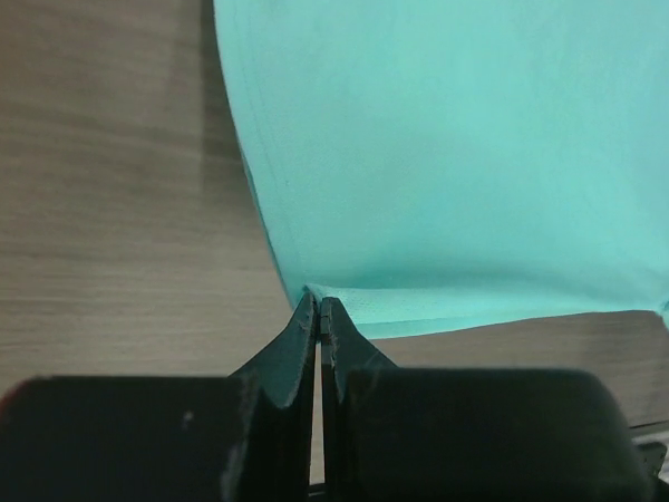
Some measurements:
From where this photo was taken, how far away is the spot at pixel (155, 194)? Measure in metres.

0.232 m

Based on this photo, what's the distance between the spot at pixel (155, 194) and the spot at pixel (125, 90)? Measure in metres.

0.053 m

Can you estimate how far the spot at pixel (343, 114) is from the spot at pixel (484, 106)? Measure in metres.

0.094 m

What is the true 3D distance from the spot at pixel (175, 340) to the spot at pixel (153, 69)? Measure in metres.

0.149 m

Compared with the spot at pixel (125, 90), is the spot at pixel (484, 106) closer to the camera? True or false?

false

